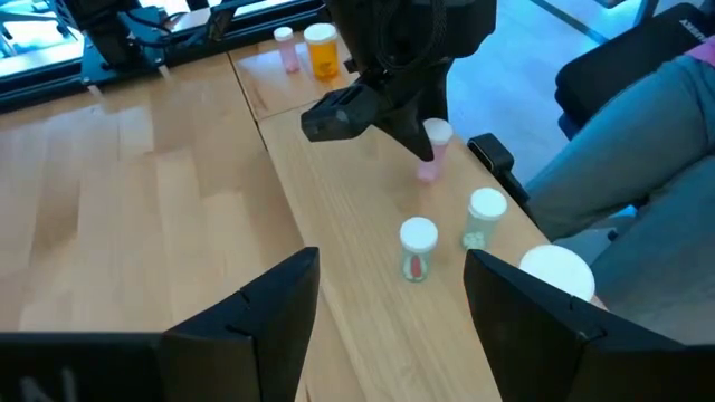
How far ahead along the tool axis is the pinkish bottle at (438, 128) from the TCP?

The pinkish bottle at (438, 128): 22 cm.

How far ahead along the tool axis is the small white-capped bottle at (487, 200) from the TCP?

The small white-capped bottle at (487, 200): 16 cm.

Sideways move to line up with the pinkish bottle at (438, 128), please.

6 cm to the right to line up with the pinkish bottle at (438, 128).

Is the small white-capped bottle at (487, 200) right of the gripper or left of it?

Right, as far as I can tell.

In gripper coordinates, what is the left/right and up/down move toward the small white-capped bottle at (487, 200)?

To center the small white-capped bottle at (487, 200) on the tool axis, the gripper moves 8 cm to the right and 3 cm down.

